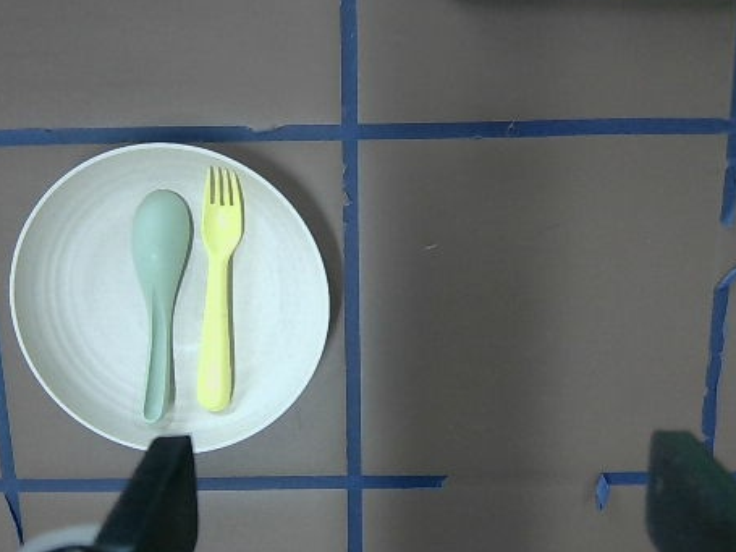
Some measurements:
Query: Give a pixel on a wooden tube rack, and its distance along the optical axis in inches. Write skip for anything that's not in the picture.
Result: skip
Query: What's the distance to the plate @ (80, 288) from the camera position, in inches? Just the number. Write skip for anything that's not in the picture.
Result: 19.4
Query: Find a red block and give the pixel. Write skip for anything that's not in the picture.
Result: skip
